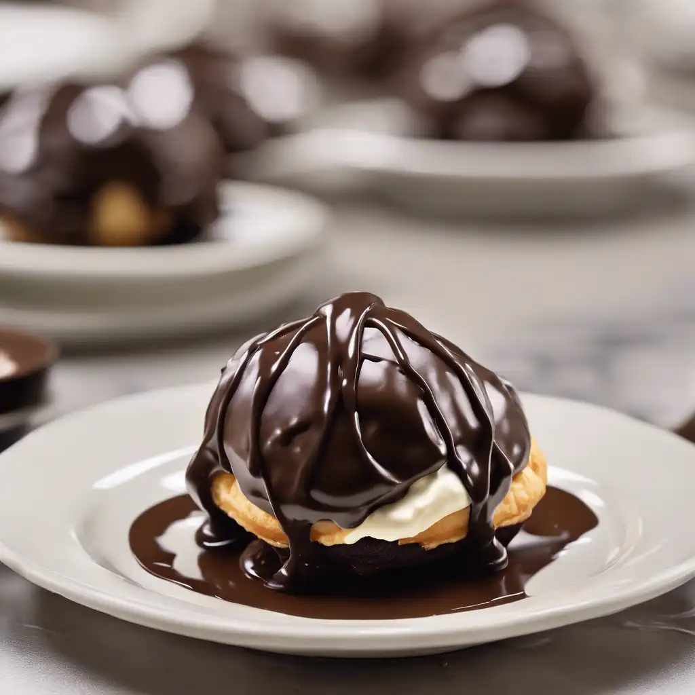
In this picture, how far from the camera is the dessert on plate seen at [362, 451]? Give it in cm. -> 39.1 centimeters from the camera.
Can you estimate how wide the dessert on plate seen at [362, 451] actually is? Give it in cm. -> Around 7.7 centimeters across.
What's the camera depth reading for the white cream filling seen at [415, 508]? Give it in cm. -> Around 39.3 centimeters.
